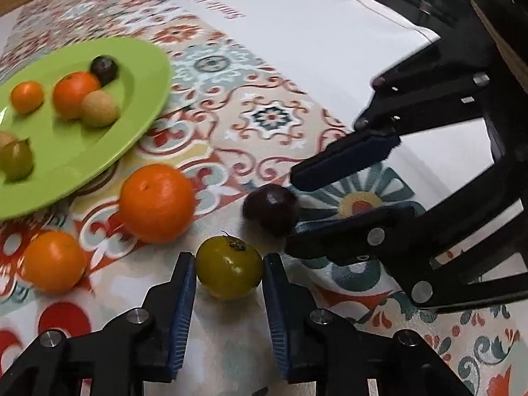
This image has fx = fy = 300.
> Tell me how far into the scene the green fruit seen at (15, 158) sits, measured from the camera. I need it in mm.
165 millimetres
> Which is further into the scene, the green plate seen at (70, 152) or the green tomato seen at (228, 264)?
The green plate
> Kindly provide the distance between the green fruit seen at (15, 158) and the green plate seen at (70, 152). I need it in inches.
1.7 inches
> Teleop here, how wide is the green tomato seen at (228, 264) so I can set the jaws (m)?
0.025 metres
